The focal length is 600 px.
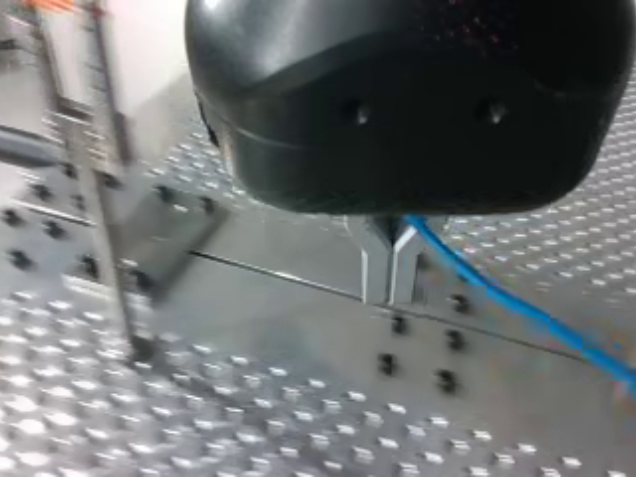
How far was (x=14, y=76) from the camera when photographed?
213.7 cm

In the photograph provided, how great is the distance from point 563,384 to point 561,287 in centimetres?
8.0

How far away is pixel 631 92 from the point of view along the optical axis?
2.054 feet

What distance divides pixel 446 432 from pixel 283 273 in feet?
0.436

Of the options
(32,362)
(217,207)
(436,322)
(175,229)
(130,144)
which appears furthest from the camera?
(217,207)

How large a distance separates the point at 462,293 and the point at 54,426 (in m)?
0.223

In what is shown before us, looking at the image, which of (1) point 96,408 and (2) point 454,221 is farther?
(2) point 454,221

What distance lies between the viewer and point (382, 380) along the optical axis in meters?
0.297

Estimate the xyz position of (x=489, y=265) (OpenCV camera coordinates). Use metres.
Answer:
(0.108, 0.017, 0.376)

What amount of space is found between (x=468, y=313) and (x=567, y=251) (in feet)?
0.336

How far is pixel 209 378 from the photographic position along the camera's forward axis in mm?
292

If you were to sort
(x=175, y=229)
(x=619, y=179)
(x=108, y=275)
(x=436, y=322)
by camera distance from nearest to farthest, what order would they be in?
(x=108, y=275)
(x=436, y=322)
(x=175, y=229)
(x=619, y=179)

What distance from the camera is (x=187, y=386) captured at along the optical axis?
0.287 m

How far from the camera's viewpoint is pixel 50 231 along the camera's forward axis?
367 millimetres

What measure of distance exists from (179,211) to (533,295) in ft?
0.741

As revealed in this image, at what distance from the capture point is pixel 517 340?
326mm

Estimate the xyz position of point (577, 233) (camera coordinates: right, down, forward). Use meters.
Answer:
(0.179, -0.003, 0.412)

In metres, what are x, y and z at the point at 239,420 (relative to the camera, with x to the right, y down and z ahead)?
(-0.035, 0.082, 0.274)

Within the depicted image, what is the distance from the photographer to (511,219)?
1.381 feet

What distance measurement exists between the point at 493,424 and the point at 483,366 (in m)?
0.036

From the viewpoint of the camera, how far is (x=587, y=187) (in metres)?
0.461

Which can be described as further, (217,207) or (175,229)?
(217,207)

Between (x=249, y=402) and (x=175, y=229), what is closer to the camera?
(x=249, y=402)
